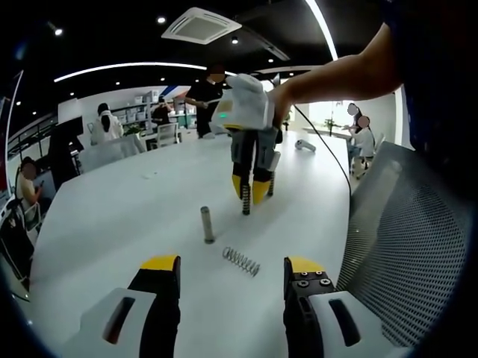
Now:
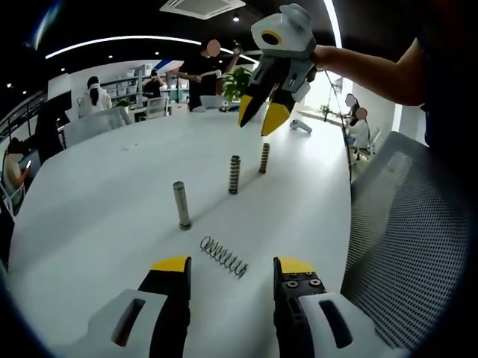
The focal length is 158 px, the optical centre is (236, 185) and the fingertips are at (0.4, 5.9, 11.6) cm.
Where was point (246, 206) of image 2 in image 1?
[258, 224]
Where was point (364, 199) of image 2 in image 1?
[361, 209]
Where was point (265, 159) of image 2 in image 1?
[272, 184]
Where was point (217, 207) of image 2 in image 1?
[235, 226]
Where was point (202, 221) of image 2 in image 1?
[224, 236]
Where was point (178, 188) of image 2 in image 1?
[205, 211]
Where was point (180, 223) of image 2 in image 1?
[205, 238]
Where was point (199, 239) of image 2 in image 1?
[221, 250]
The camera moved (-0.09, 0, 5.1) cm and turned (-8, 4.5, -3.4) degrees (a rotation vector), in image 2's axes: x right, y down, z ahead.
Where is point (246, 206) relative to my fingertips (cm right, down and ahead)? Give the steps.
Match in image 1: (258, 224)
Lens distortion: small
Corrected for the turn = (258, 224) rotated by (8, -4.5, 3.4) degrees = (243, 202)
Shift in y = 202 - 206 = -4 px, too small to triangulate
Depth by eye ≈ 22.0 cm
Right of the camera = (x - centre x) · depth / focal length = (246 - 236) · 22.0 / 158 = 1.4 cm
Down from the camera = (y - centre y) · depth / focal length = (206 - 185) · 22.0 / 158 = 2.9 cm
From the fingertips = (right, down, depth) - fingertips = (1.4, 2.9, 22.0) - (0.4, 5.9, 11.6) = (1.0, -3.0, 10.4) cm
Between the fingers? no
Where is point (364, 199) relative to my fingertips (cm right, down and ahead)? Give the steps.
Match in image 1: (361, 209)
Lens distortion: noticeable, but triangulation still works here
Corrected for the turn = (361, 209) rotated by (8, -4.5, 3.4) degrees = (340, 193)
Shift in x = 340 - 364 = -24 px
Pixels from centre = 340 - 236 = 104 px
Depth = (focal length · move right - pixels from centre · move ahead) / shift = (158 · (-0.09) - 104 · 5.1) / (-24) = (-14.22 - 530.4) / (-24) = -544.62 / (-24) = 22.7 cm
Right of the camera ≈ 24.1 cm
Down from the camera ≈ 2.6 cm
From the fingertips = (right, down, depth) - fingertips = (24.1, 2.6, 22.7) - (0.4, 5.9, 11.6) = (23.7, -3.3, 11.1) cm
Between the fingers? no
